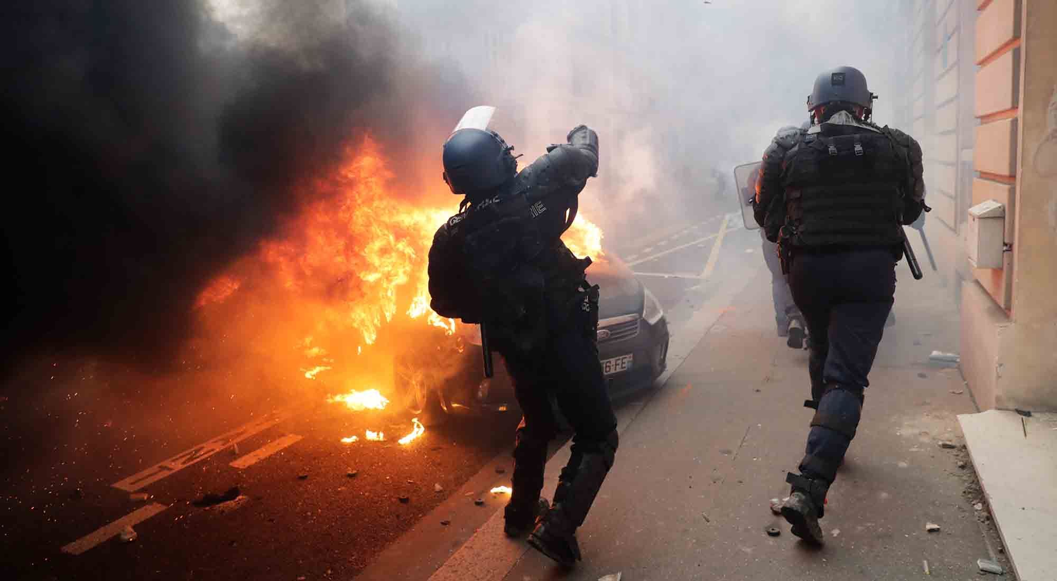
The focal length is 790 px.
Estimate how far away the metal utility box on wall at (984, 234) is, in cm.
446.5
